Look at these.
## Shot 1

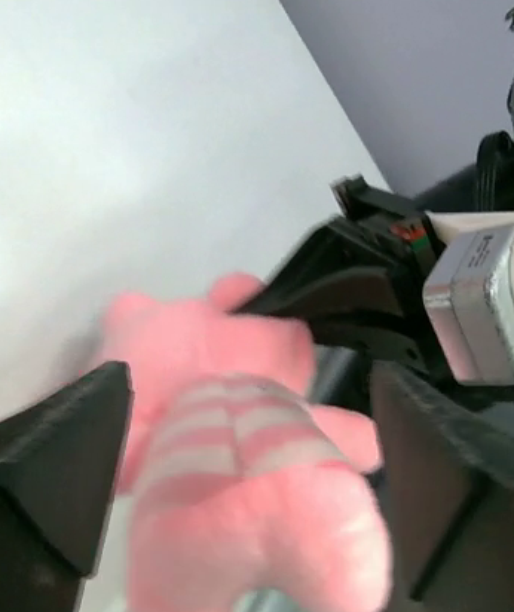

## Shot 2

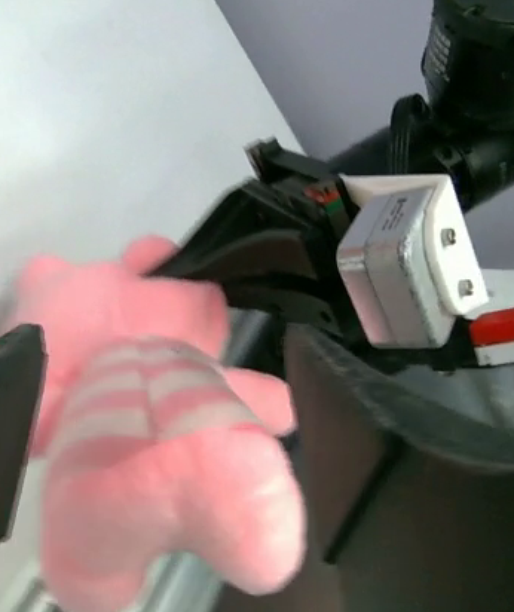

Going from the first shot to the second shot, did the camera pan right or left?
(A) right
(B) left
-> A
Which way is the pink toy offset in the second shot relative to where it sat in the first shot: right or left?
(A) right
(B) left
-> B
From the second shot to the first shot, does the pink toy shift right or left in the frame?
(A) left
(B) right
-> B
